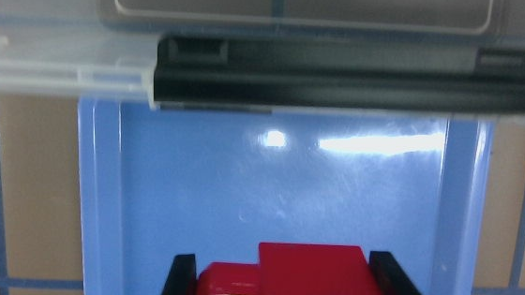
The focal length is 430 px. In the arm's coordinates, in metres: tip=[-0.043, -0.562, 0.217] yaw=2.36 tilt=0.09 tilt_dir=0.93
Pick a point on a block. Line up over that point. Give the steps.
Block: pixel (288, 293)
Going straight down, the gripper lands at: (281, 273)
Error right in the picture ≈ -0.001 m
Error up in the picture ≈ 0.009 m, after correcting for the viewing angle (in raw pixels, the point is below the landing spot)
Picture right, in the arm's axes = (cos(yaw), sin(yaw)) = (cos(2.36), sin(2.36)) = (-0.710, 0.704)
Picture up, in the arm's axes = (-sin(yaw), cos(yaw)) = (-0.704, -0.710)
Move = error right · picture right + error up · picture up = -0.001 · (-0.710, 0.704) + 0.009 · (-0.704, -0.710) = (-0.006, -0.007) m
Goal = tip + move = (-0.043, -0.562) + (-0.006, -0.007) = (-0.049, -0.569) m
Length of the move = √((-0.006)² + (-0.007)²) = 0.009 m
Already lined up (within 0.02 m)? 0.009 < 0.02, so yes
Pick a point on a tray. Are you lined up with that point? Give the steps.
Tray: pixel (274, 182)
Going straight down, the gripper lands at: (281, 273)
Error right in the picture ≈ 0.013 m
Error up in the picture ≈ -0.041 m, after correcting for the viewing angle (in raw pixels, the point is above the landing spot)
Picture right, in the arm's axes = (cos(yaw), sin(yaw)) = (cos(2.36), sin(2.36)) = (-0.710, 0.704)
Picture up, in the arm's axes = (-sin(yaw), cos(yaw)) = (-0.704, -0.710)
Move = error right · picture right + error up · picture up = 0.013 · (-0.710, 0.704) + (-0.041) · (-0.704, -0.710) = (0.020, 0.038) m
Goal = tip + move = (-0.043, -0.562) + (0.020, 0.038) = (-0.023, -0.524) m
Length of the move = √(0.020² + 0.038²) = 0.043 m
Lined up (within 0.02 m)? 0.043 ≥ 0.02, so no
